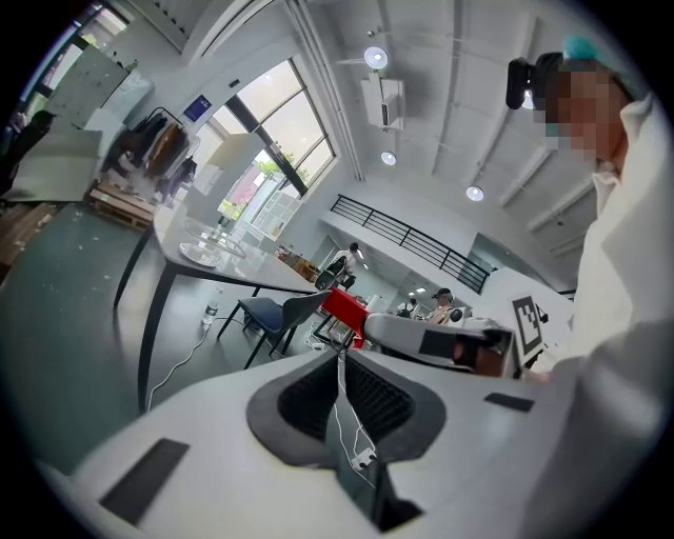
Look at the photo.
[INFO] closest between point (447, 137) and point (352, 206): point (447, 137)
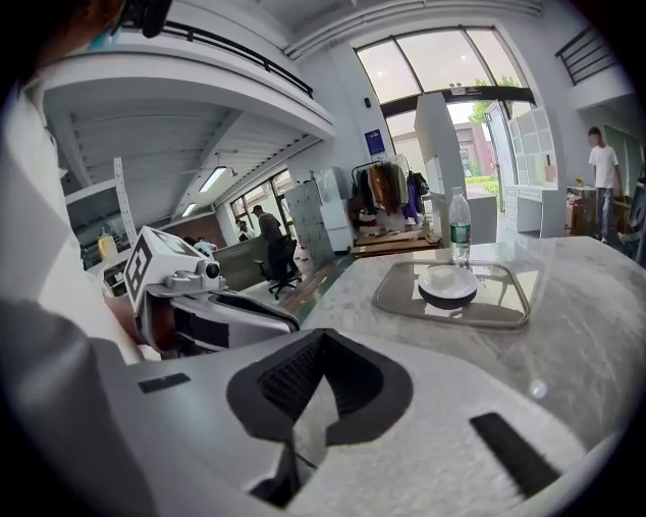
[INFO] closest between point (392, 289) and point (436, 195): point (392, 289)
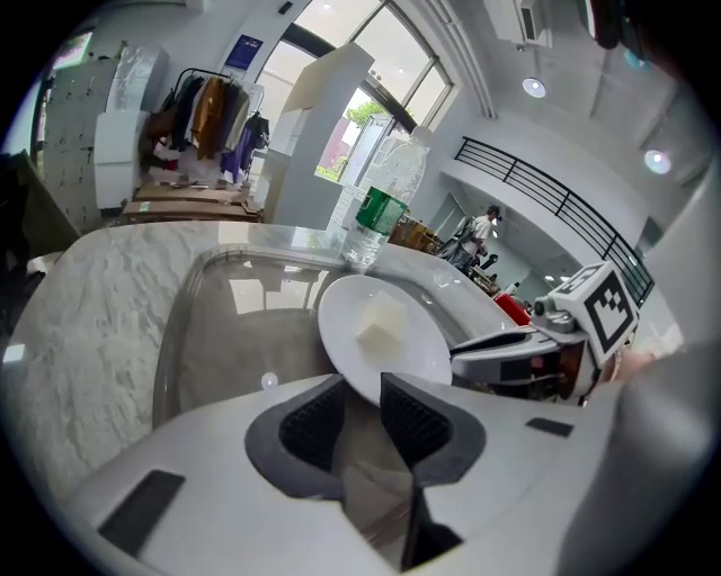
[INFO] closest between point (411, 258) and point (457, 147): point (411, 258)
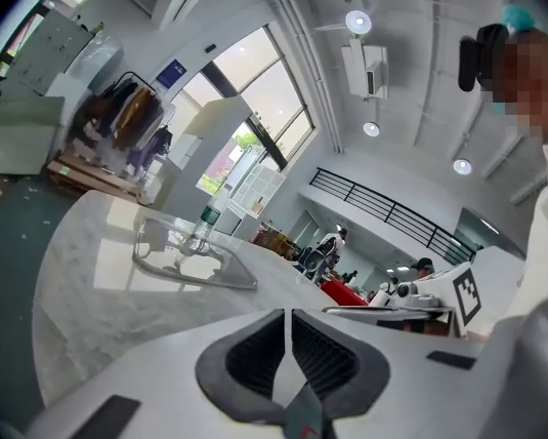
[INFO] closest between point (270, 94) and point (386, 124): point (270, 94)
